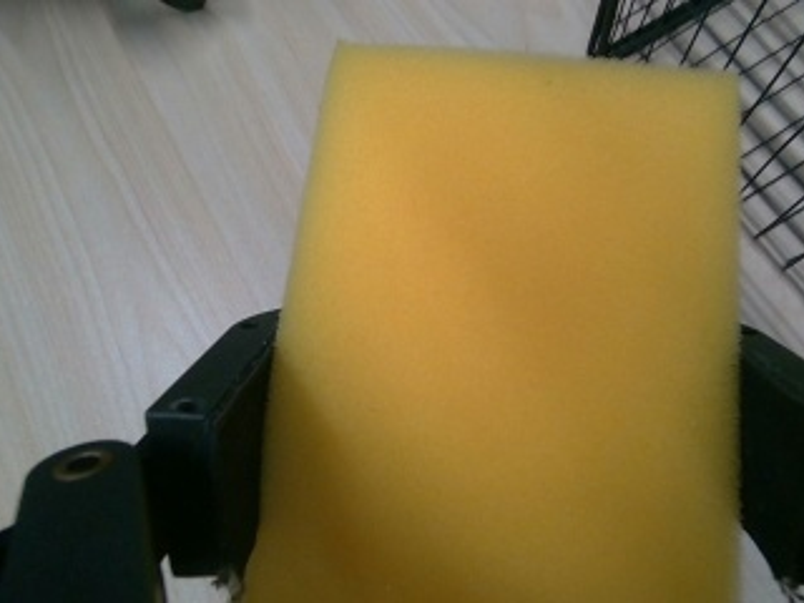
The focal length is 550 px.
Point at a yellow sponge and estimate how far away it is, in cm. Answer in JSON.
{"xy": [506, 340], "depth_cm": 8.0}
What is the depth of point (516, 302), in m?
0.080
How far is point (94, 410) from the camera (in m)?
0.181
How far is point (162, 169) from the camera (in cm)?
20.6
